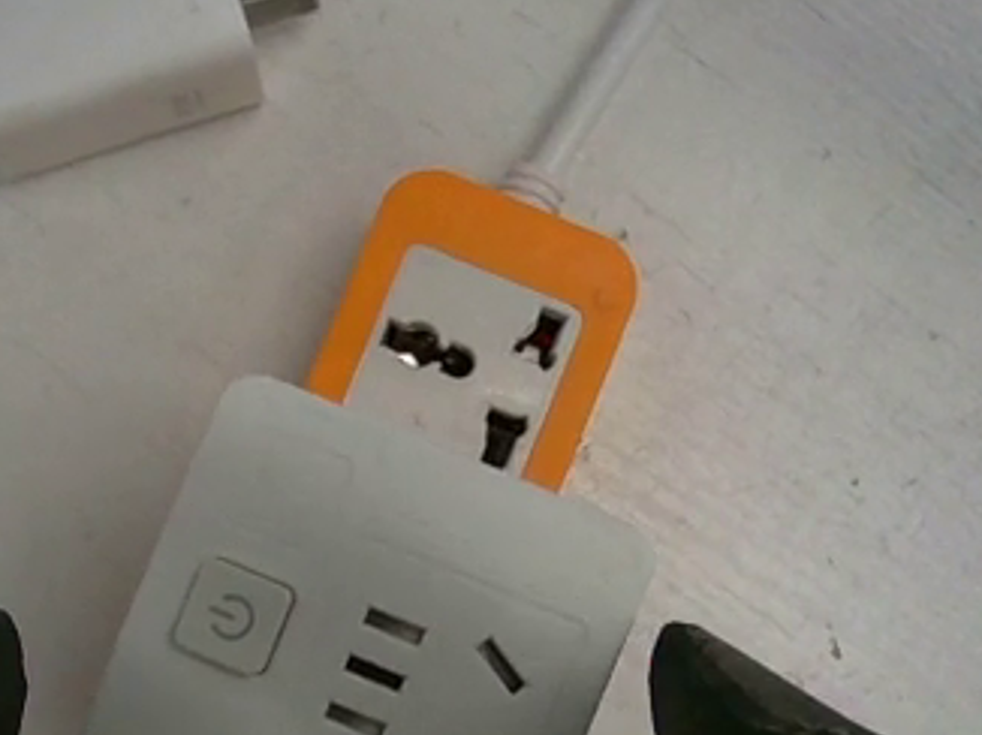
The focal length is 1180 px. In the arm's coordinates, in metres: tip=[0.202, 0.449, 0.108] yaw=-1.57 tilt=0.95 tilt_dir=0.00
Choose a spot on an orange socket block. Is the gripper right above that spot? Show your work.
Orange socket block: pixel (477, 308)
Going straight down, the gripper lands at: (333, 652)
Error right in the picture ≈ 0.023 m
Error up in the picture ≈ 0.058 m
Picture right, in the arm's axes = (cos(yaw), sin(yaw)) = (cos(-1.57), sin(-1.57)) = (0.001, -1.000)
Picture up, in the arm's axes = (-sin(yaw), cos(yaw)) = (1.000, 0.001)
Move = error right × picture right + error up × picture up = 0.023 × (0.001, -1.000) + 0.058 × (1.000, 0.001) = (0.058, -0.023) m
Target = tip + move = (0.202, 0.449) + (0.058, -0.023) = (0.260, 0.426) m
Distance to move = √(0.058² + (-0.023)²) = 0.062 m
Lined up (within 0.02 m)? 0.062 ≥ 0.02, so no
